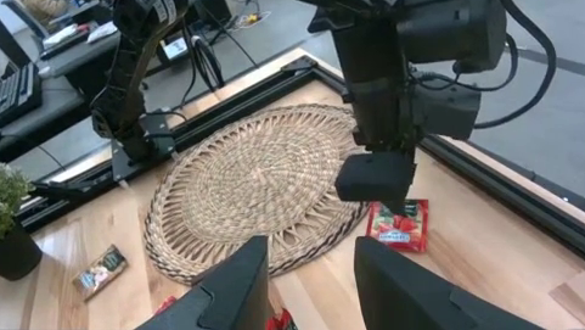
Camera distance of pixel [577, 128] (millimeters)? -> 1618 mm
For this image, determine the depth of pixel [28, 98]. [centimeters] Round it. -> 103 cm
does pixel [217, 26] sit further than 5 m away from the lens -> no
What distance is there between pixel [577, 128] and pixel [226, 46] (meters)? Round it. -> 2.76 m
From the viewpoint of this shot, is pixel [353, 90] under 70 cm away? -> yes
